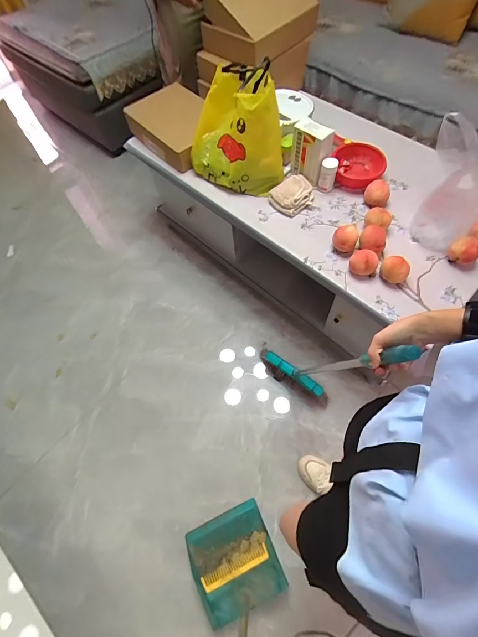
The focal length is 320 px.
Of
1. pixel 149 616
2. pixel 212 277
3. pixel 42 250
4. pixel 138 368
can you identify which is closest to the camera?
pixel 149 616

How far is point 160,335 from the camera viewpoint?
4.519ft

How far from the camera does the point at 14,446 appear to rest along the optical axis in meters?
1.194

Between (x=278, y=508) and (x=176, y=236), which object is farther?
(x=176, y=236)

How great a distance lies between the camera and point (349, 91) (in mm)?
1497

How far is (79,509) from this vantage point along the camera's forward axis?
112.9 centimetres

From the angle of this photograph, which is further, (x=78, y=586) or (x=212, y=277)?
(x=212, y=277)

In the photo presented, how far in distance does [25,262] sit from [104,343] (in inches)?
27.53

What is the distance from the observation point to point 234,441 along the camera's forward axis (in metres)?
1.186

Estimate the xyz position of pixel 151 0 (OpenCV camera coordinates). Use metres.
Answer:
(-0.300, -1.091, 1.108)

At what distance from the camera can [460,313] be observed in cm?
43.9

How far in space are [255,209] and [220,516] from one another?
39.88 inches

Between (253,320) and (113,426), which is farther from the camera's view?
(253,320)

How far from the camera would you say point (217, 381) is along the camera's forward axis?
129.3 cm

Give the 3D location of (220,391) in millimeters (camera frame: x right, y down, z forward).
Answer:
(-72, 288, 1272)

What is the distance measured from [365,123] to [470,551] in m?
1.413

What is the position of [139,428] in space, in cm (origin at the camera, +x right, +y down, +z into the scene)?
(-35.7, 39.5, 116.5)

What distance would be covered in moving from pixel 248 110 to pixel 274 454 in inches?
43.40

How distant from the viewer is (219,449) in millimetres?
1168

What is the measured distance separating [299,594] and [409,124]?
2.013m

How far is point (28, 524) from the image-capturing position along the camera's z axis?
1120 mm

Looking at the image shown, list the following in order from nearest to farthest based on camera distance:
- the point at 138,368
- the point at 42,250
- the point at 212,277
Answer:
1. the point at 138,368
2. the point at 212,277
3. the point at 42,250

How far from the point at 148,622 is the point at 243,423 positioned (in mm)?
638
